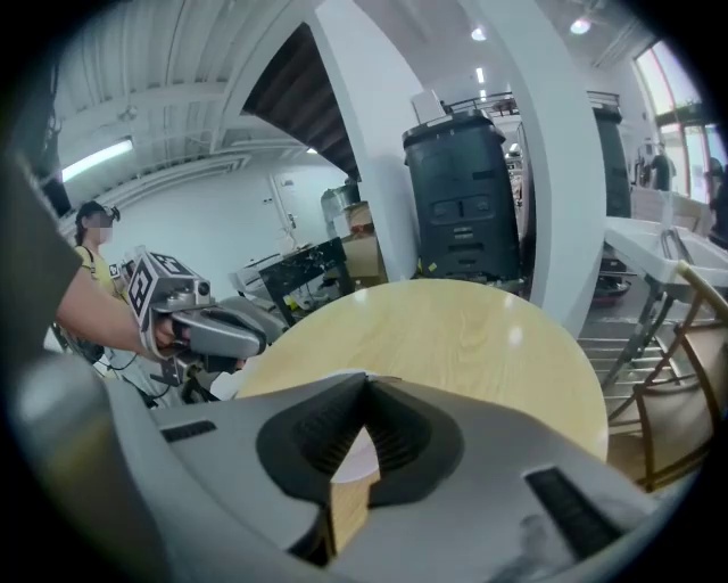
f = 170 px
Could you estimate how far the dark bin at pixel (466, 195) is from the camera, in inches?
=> I'd estimate 29.2in.
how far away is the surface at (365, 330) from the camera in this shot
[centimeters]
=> Its depth is about 34.0cm.
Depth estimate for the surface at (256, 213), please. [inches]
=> Approximately 109.8in.
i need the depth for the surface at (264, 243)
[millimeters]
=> Maybe 2975mm.
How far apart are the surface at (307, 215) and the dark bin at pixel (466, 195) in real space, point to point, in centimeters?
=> Approximately 361.4cm.
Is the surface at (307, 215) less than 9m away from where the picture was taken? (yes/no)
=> Yes.
